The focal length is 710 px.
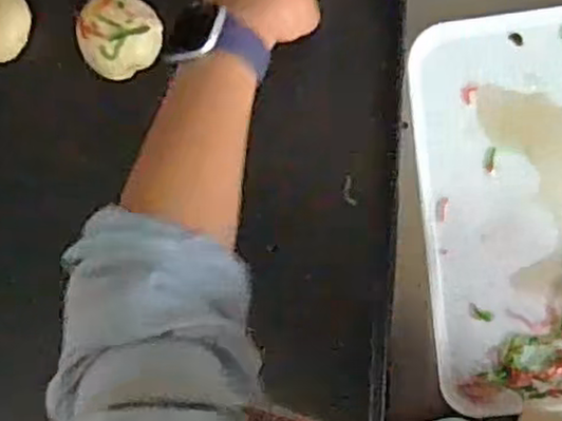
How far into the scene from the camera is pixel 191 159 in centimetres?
44.4

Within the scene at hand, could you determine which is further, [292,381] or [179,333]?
[292,381]

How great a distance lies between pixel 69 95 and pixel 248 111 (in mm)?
255

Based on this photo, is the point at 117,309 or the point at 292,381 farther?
the point at 292,381

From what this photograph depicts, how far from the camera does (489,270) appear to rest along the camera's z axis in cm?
59.2

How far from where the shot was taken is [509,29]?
1.912 feet

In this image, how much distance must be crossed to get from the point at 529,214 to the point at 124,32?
14.16 inches

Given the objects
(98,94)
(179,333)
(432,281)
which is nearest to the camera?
(179,333)

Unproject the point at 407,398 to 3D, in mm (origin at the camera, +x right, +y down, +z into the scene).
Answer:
(107, 159, 582)

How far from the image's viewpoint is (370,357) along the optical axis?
594 mm

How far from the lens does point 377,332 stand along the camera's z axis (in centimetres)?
59.7

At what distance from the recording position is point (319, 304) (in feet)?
2.01

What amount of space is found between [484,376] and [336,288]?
0.481ft

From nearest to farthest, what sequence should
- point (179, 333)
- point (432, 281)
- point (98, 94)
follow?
point (179, 333) → point (432, 281) → point (98, 94)

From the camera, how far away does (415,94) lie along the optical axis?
58.7 centimetres

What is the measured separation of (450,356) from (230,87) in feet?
0.96

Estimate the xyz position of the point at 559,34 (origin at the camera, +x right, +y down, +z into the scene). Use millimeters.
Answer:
(226, -140, 582)

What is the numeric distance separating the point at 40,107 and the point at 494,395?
0.47 meters

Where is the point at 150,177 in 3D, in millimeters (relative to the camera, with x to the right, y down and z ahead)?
(-76, -18, 434)

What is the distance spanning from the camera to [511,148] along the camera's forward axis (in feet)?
1.93

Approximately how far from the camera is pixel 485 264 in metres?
0.59

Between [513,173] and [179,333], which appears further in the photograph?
[513,173]

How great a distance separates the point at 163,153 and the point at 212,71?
6.1 centimetres
